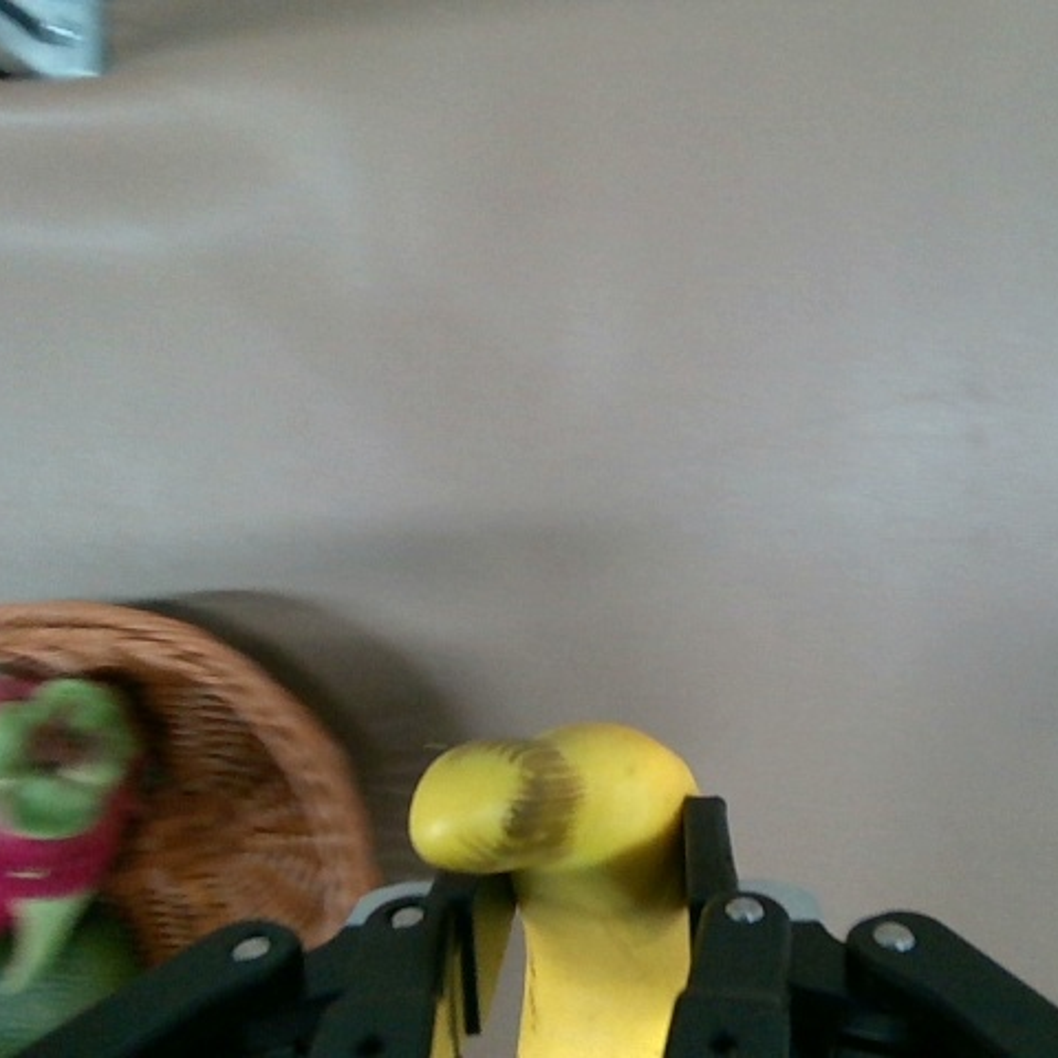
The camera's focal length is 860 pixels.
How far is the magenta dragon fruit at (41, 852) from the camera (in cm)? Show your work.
Actual size ≈ 11.3 cm
Opposite edges: (41, 679), (41, 968)
Size in the image = 968 − 679 = 289 px
Depth = focal length × actual size / size in the image = 860 × 11.3 / 289 = 33.6 cm
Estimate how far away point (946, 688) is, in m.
0.397
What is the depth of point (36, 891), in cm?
30.9
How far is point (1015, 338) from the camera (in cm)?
39.2
